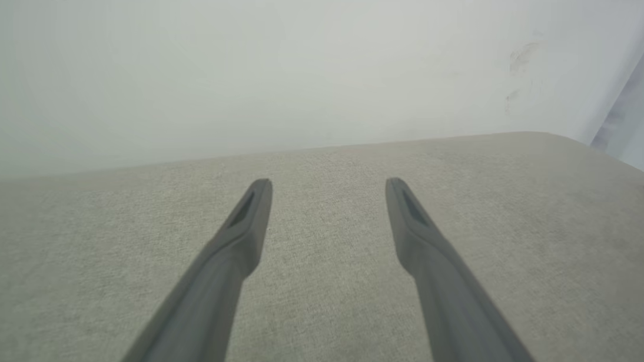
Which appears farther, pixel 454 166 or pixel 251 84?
pixel 251 84

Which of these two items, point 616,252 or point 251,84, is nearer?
point 616,252

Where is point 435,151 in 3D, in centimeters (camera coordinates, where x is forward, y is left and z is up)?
(39.2, -15.9, 4.2)

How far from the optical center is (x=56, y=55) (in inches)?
14.75

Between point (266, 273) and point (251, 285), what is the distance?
1.3cm

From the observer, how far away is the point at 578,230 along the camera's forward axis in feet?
0.858

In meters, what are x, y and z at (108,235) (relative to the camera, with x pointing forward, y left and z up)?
(0.234, 0.168, -0.043)

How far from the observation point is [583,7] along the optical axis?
58.8 cm

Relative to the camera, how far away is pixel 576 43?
639mm

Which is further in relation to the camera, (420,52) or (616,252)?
(420,52)

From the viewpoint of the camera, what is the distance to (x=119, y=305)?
0.598 ft

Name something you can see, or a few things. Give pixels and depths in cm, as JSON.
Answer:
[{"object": "white wall", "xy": [294, 53], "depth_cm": 46.4}]

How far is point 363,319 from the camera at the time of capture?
18.1cm

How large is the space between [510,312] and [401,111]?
1.531ft

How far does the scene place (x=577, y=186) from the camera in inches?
13.08

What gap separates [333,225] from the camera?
9.83 inches

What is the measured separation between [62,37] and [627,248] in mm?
686

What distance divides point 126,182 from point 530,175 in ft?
1.540
